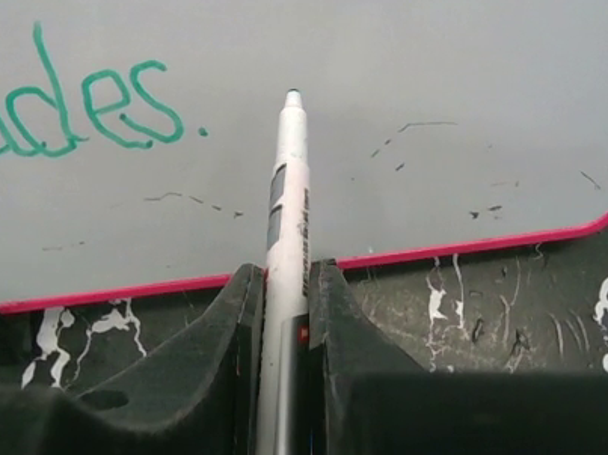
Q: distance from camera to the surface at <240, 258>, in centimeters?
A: 31.3 centimeters from the camera.
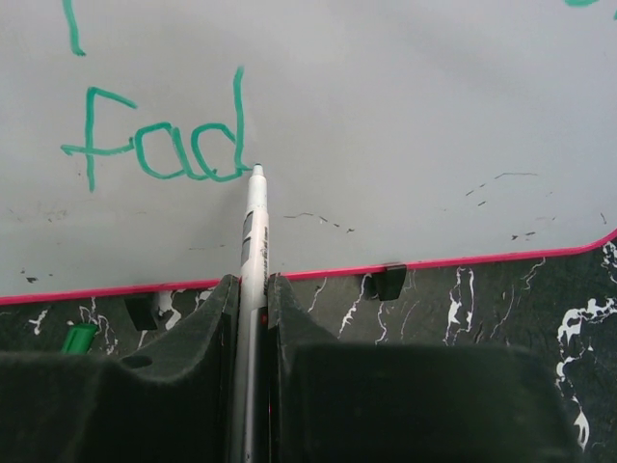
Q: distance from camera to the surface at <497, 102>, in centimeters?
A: 18.2 centimeters from the camera.
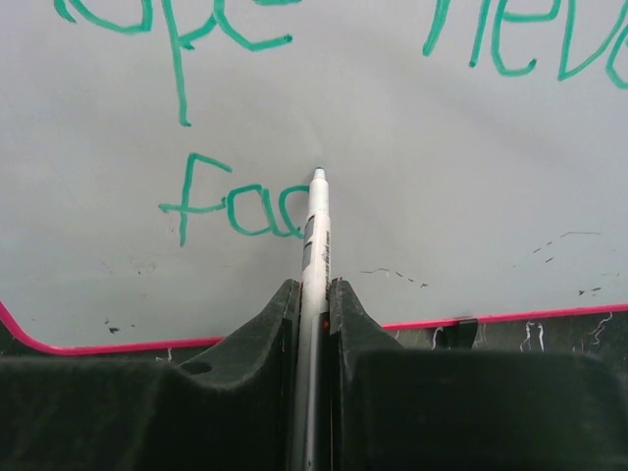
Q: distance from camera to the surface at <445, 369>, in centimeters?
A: 3.3 centimeters from the camera.
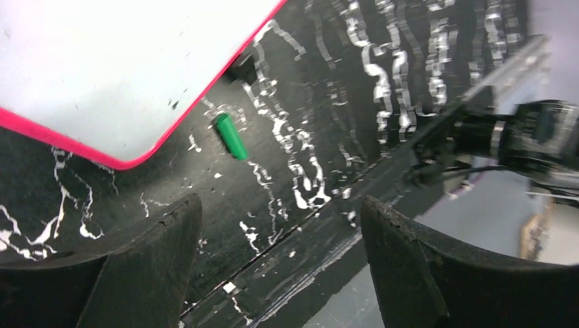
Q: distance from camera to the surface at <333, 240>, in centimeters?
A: 35.1 centimeters from the camera.
